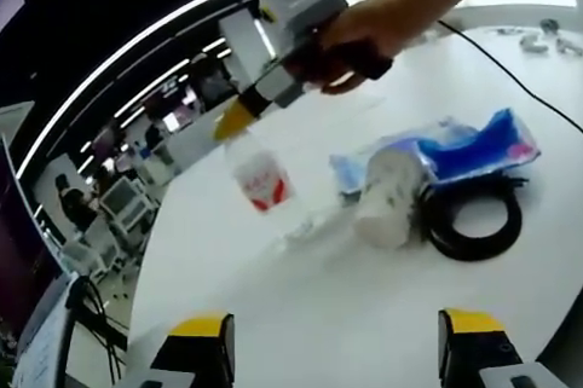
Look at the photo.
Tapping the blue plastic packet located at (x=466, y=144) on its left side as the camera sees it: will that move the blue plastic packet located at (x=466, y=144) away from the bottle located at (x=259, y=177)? yes
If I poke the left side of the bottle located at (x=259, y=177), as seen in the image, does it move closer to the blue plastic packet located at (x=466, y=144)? yes
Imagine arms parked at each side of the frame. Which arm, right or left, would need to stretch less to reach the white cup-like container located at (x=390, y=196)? right
